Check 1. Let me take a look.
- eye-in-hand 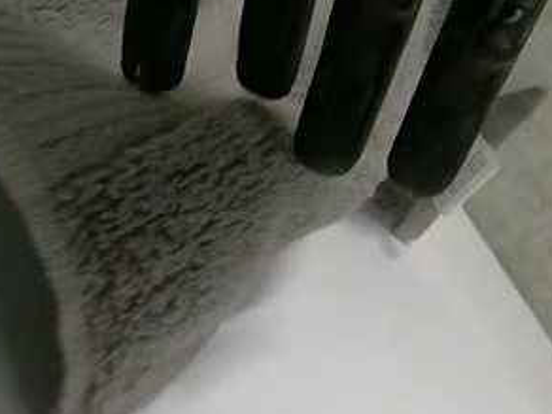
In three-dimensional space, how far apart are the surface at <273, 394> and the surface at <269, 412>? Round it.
around 1 cm

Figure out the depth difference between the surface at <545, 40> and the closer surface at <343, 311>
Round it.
around 23 cm

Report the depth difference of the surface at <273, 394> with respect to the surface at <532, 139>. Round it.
around -32 cm

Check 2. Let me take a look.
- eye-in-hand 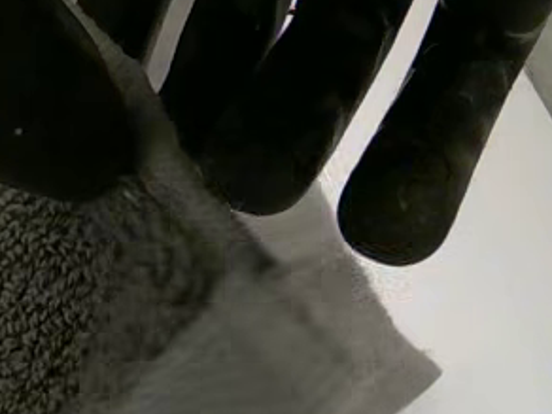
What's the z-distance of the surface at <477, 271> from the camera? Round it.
around 44 cm

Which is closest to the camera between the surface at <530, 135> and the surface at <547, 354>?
the surface at <547, 354>

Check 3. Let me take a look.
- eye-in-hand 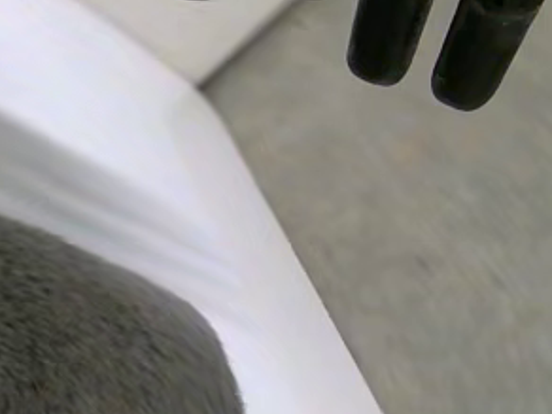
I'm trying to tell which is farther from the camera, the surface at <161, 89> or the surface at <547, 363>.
the surface at <161, 89>

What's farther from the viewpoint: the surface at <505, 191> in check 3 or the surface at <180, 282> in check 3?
the surface at <505, 191> in check 3

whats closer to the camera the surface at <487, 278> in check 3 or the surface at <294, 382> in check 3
the surface at <294, 382> in check 3

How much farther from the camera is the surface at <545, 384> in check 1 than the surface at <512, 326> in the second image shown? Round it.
10 cm

